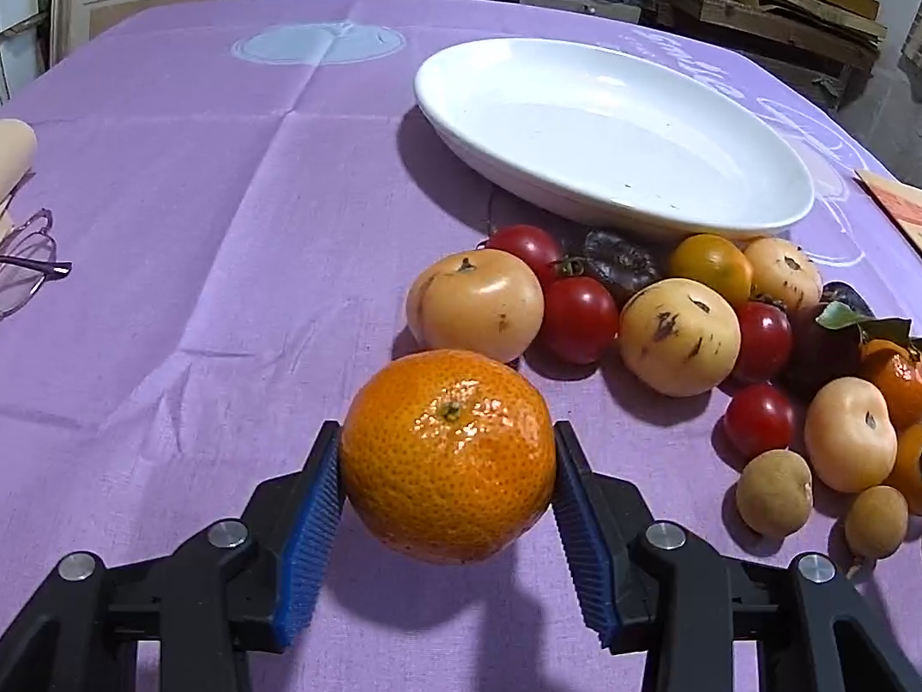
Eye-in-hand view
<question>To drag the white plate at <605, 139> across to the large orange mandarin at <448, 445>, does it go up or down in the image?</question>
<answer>Down.</answer>
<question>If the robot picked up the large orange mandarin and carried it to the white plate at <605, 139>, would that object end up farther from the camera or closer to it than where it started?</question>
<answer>Farther.</answer>
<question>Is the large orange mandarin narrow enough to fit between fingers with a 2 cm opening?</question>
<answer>Nope.</answer>
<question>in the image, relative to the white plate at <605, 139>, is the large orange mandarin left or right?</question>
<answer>Left.</answer>
